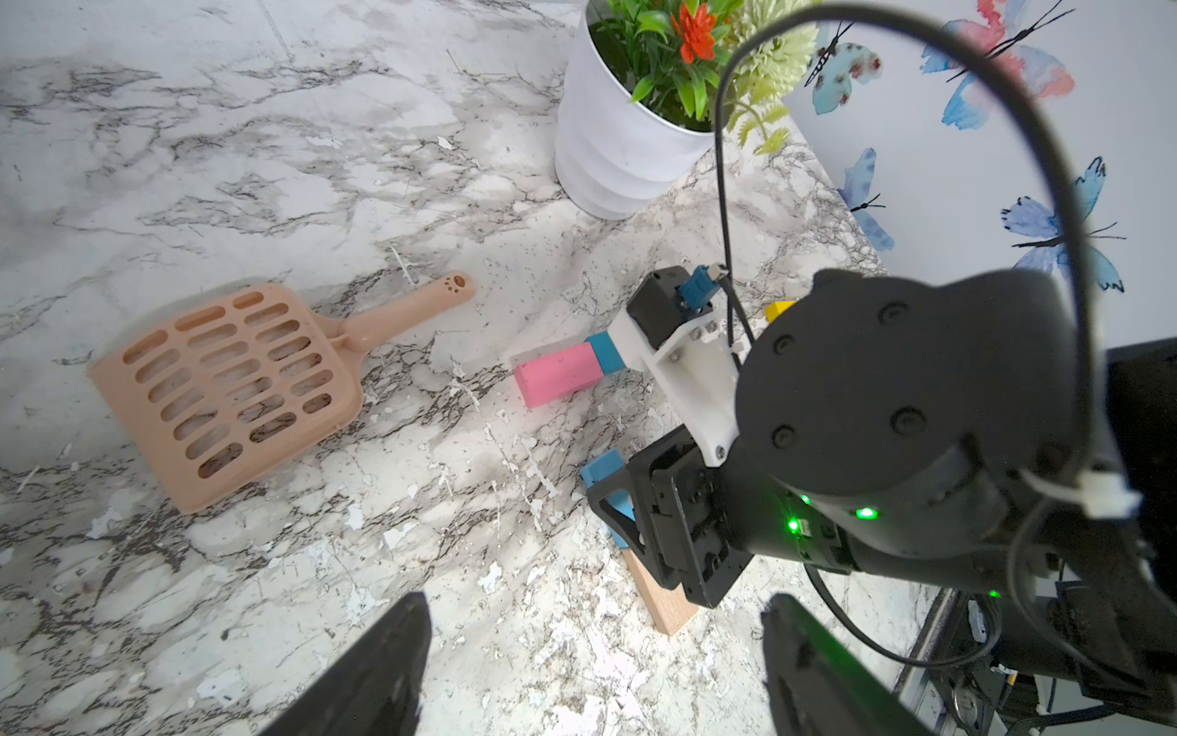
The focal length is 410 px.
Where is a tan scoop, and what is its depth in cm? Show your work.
Position in the image: (235, 384)
Edges: (257, 286), (339, 428)
Size in the image = sqrt((339 - 257)**2 + (428 - 286)**2) = 164 px
Actual size ~ 8.6 cm
Distance = focal length * actual size / size in the image = 410 * 8.6 / 164 = 21.5 cm
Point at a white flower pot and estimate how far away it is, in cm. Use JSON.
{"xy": [623, 154], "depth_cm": 30.1}
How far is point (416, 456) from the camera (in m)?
0.26
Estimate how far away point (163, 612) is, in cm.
19.1
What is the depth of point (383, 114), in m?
0.32
